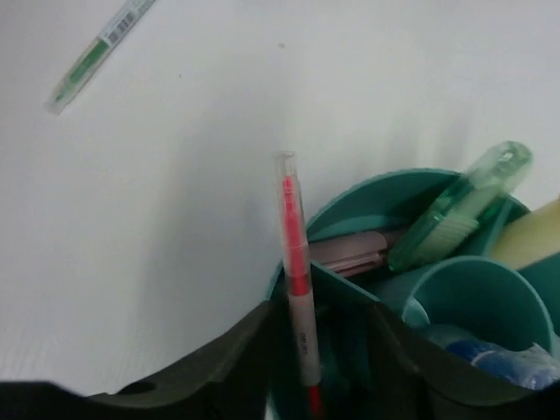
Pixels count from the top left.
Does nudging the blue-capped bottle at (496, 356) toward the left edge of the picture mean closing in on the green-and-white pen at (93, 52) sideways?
Yes.

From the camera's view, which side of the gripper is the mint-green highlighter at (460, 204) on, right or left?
Right.

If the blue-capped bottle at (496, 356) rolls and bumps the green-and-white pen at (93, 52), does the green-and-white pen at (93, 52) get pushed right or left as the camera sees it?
Left.

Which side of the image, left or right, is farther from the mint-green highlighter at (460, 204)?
Left.

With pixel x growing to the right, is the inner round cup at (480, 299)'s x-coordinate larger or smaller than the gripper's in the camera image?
Larger.

